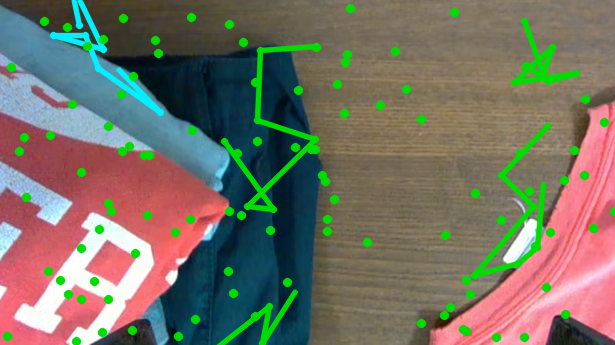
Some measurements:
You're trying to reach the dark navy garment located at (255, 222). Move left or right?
left
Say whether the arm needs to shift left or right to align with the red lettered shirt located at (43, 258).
left
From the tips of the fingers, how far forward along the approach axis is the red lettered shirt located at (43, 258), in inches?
2.4
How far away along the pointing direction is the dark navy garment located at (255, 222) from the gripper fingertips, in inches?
5.3
